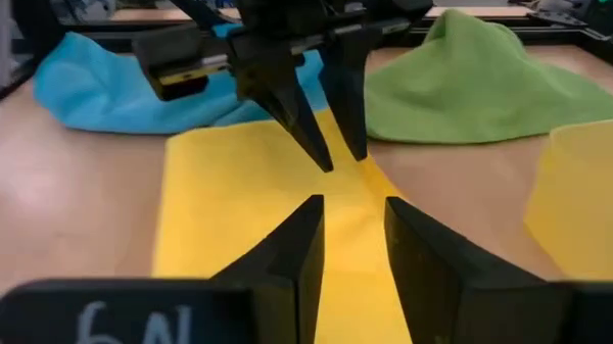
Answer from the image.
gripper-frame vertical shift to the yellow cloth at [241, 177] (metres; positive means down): 0.040
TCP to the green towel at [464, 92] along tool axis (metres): 0.219
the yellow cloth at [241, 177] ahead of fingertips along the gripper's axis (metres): 0.124
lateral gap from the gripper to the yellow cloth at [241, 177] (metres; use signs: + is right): -0.072
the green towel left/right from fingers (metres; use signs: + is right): 0.119
